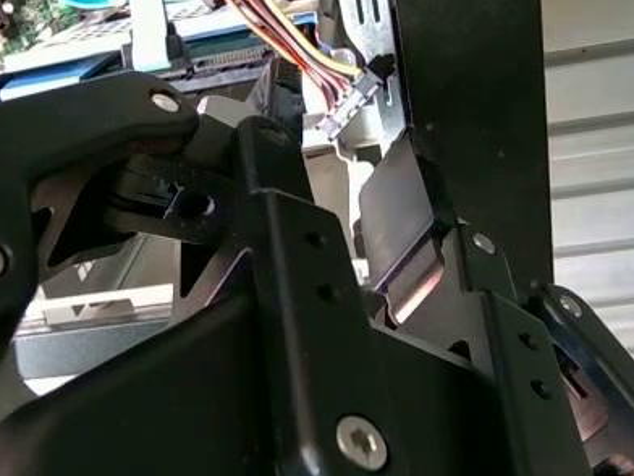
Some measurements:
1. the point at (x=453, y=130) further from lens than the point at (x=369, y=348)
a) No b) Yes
b)
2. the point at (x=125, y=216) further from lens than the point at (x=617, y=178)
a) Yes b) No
b)
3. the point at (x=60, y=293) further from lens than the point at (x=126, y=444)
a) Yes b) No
a)
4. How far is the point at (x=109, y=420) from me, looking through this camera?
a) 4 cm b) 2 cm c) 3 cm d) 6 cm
d)
